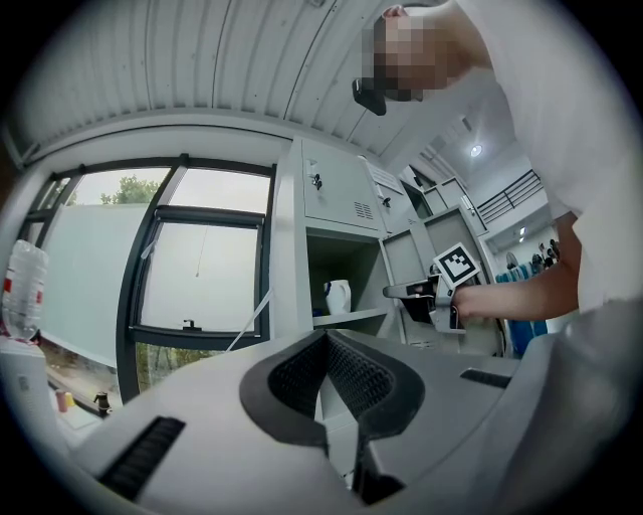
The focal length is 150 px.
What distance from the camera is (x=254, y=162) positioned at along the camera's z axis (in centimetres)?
128.6

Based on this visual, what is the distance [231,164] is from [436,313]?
69.96 inches

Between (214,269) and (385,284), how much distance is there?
3.154 feet

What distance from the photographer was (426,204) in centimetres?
85.9

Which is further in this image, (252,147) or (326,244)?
(252,147)

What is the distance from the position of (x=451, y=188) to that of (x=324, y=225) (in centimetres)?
96.3

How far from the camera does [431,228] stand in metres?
0.369

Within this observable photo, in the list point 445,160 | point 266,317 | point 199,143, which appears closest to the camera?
point 266,317

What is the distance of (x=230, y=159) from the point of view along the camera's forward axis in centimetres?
118.9

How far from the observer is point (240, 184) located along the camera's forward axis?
119.9 cm

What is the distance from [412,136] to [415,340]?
1977 mm

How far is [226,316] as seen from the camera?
0.783 m

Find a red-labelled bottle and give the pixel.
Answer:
(20, 291)

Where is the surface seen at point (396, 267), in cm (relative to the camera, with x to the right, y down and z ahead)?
(21.6, 3.0, 41.9)

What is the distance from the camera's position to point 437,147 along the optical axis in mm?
3172

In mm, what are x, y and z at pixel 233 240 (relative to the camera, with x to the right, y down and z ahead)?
(-613, -109, 954)

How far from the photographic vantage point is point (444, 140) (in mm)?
2917

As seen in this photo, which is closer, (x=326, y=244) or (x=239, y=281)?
(x=326, y=244)
